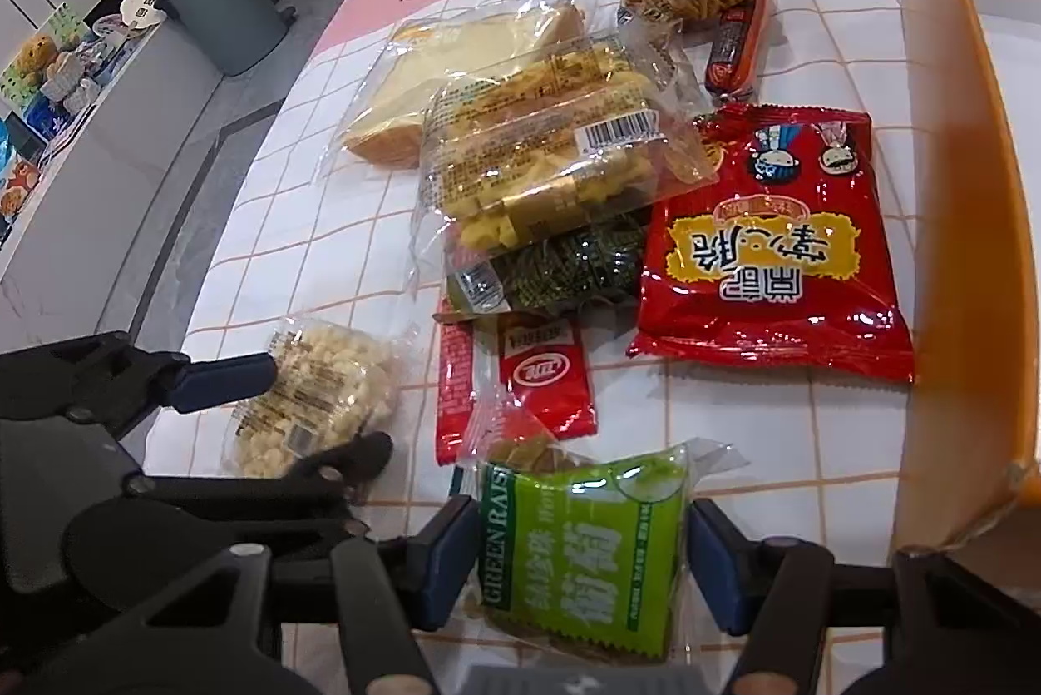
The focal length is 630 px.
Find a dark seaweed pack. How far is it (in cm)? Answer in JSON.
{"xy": [578, 268], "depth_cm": 21.5}
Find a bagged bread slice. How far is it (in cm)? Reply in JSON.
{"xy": [428, 76], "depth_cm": 30.7}
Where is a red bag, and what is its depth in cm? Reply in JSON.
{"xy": [777, 260], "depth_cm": 19.0}
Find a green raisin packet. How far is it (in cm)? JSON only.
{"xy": [586, 552], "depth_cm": 12.9}
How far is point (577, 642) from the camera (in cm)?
13.1
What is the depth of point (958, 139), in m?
0.125
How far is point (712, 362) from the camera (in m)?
0.194
